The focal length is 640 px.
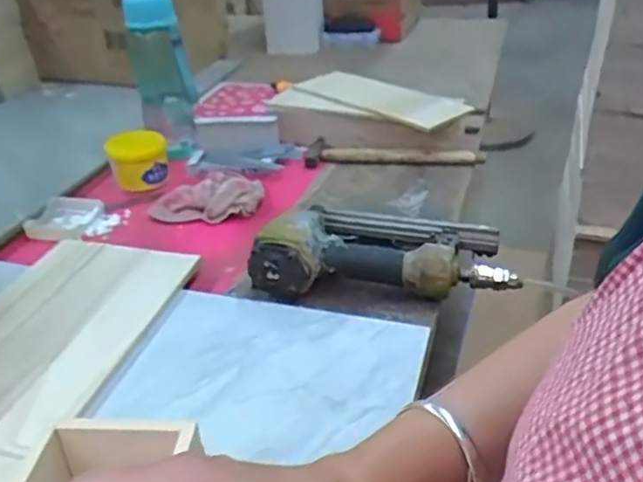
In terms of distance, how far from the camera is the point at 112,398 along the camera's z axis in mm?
511

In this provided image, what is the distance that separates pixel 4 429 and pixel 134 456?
139 mm

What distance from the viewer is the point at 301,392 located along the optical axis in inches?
20.15

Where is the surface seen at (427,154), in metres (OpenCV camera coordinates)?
(0.147, -0.119, 0.892)

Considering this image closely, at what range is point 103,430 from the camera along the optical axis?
41.6 cm

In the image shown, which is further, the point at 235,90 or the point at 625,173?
the point at 235,90

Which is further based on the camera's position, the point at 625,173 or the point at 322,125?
the point at 322,125

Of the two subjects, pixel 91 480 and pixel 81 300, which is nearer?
pixel 91 480

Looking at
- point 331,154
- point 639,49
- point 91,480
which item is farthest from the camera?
point 331,154

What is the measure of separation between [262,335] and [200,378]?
69 mm

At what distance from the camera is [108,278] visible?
0.632 m

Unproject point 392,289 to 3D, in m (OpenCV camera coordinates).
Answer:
(0.069, 0.047, 0.632)

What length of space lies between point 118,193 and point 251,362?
0.423 m

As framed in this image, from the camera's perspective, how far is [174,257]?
0.679 m

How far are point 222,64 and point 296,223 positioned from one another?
78.5 cm

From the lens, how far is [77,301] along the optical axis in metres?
0.610

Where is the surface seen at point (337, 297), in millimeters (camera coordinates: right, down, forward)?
(15, 54, 624)

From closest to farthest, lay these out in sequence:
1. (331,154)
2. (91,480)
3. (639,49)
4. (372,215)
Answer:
(91,480)
(639,49)
(372,215)
(331,154)

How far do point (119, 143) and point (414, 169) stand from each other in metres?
0.399

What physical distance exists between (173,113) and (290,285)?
0.472m

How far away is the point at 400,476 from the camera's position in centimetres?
29.8

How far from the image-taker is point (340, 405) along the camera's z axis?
1.649ft

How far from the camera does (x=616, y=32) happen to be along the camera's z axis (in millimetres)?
577
